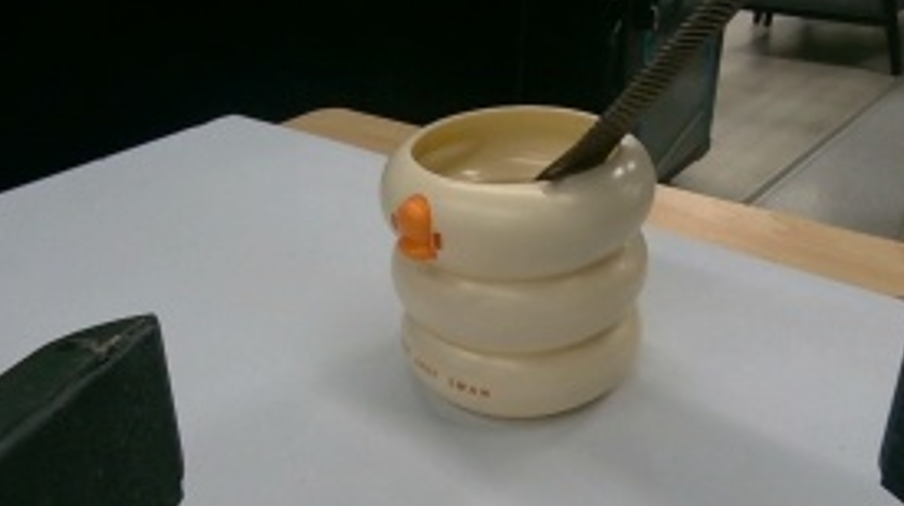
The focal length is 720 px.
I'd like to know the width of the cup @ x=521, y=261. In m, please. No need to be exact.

about 0.10 metres

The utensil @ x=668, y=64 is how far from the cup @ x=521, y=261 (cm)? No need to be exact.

about 8 centimetres

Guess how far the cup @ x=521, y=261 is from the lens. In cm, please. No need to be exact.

about 24 centimetres

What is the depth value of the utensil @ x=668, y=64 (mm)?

about 231 millimetres

